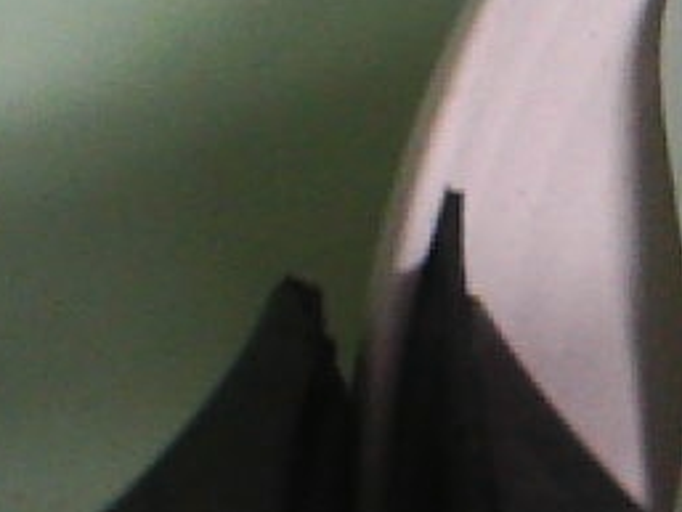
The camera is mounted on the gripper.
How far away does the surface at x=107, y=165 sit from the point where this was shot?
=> Estimated at 160 mm.
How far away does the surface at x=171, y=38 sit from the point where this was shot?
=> Estimated at 164 mm.
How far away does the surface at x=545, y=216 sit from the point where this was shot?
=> Estimated at 160 mm.
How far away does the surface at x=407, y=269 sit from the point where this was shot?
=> Estimated at 120 mm.
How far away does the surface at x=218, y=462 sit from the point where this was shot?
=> Estimated at 91 mm.
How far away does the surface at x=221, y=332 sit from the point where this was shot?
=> Estimated at 169 mm.
